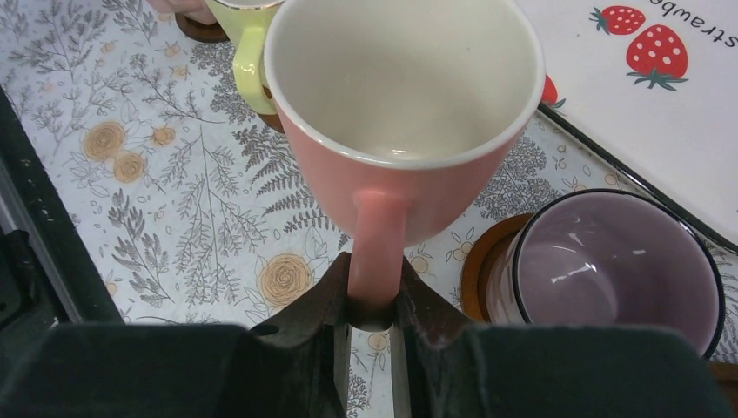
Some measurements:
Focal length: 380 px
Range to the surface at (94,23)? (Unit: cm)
It's about 38.1 cm away.
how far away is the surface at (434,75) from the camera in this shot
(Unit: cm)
Its depth is about 15.1 cm.
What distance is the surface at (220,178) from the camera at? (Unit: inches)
About 12.2 in from the camera.
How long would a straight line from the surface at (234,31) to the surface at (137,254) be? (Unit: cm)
approx 18.8 cm
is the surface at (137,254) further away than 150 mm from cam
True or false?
True
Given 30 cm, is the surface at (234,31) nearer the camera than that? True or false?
True
